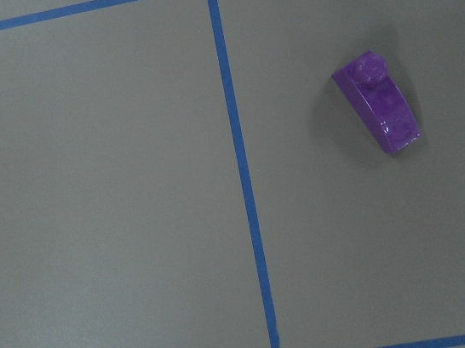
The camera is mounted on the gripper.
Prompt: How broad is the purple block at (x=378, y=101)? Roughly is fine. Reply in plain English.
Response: In reality, the purple block at (x=378, y=101) is 2 in wide.

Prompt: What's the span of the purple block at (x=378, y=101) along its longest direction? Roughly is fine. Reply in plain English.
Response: End to end, the purple block at (x=378, y=101) spans about 4 in.

